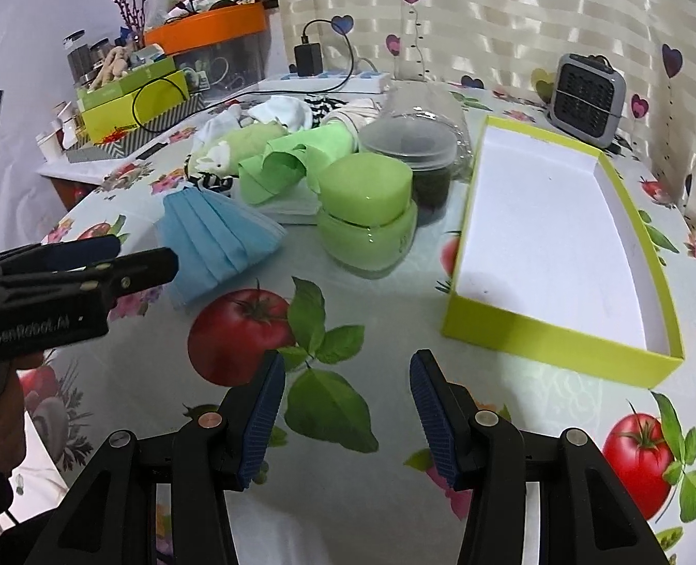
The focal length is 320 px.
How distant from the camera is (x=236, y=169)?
0.280 metres

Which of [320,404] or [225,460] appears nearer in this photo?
[225,460]

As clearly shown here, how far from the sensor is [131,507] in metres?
0.044

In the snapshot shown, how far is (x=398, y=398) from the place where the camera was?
144 millimetres

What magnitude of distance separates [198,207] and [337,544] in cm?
21.2

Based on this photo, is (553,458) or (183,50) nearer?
(553,458)

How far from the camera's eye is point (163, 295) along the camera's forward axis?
198 mm

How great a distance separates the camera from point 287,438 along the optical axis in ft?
0.438

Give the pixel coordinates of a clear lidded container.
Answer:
(410, 149)

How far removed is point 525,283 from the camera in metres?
0.183

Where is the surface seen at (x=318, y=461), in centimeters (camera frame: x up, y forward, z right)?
(-8.0, 12.6, -1.3)

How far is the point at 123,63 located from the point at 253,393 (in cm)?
100.9

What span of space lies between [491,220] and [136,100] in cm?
60.7

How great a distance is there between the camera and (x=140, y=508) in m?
0.047

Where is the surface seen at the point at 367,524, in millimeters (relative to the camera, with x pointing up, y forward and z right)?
(-102, 105, 9)

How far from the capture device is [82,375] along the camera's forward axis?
6.07 inches

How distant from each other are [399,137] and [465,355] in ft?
0.479

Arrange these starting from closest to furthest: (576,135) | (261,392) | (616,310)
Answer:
(261,392), (616,310), (576,135)
